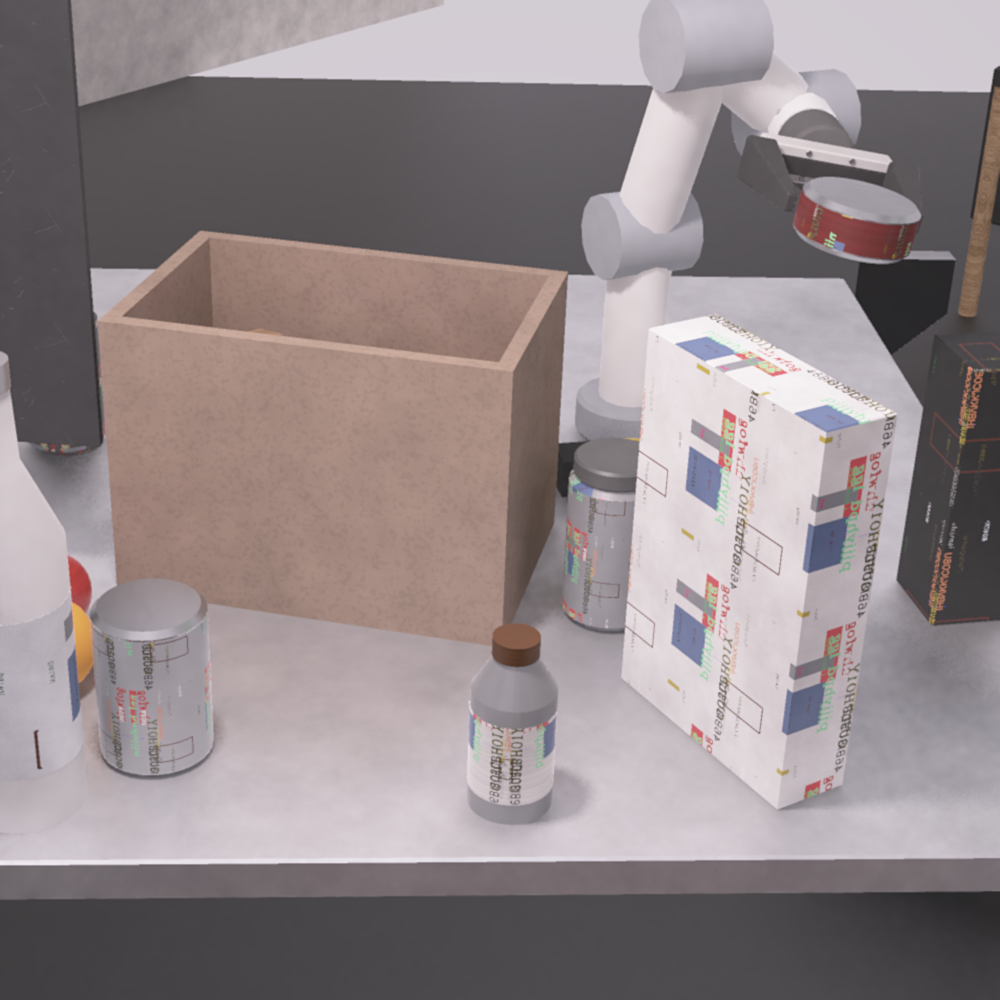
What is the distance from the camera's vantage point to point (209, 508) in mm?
1339

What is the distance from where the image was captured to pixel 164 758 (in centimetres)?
117.4

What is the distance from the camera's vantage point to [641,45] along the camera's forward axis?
1.455 m

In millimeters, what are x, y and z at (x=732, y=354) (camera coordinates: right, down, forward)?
(146, -91, 1146)

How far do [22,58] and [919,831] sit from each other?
77.1 centimetres

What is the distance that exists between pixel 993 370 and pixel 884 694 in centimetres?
24.2

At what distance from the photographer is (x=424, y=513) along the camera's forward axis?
1.300m

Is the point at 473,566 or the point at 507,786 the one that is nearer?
the point at 507,786

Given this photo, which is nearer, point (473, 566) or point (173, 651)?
point (173, 651)

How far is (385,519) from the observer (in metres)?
1.310

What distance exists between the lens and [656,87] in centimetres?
144.5

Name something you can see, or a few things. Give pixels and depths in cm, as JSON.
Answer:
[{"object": "jar", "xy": [600, 533], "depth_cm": 131.9}, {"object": "can", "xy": [152, 676], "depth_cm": 114.4}]

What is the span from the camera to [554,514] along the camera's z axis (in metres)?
1.505

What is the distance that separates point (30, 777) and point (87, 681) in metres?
0.173

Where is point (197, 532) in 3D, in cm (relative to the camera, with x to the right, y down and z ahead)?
(-22.4, 2.4, 135.1)

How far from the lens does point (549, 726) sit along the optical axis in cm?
113.1

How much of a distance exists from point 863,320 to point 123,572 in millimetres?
903

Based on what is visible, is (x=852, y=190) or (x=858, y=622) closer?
(x=858, y=622)
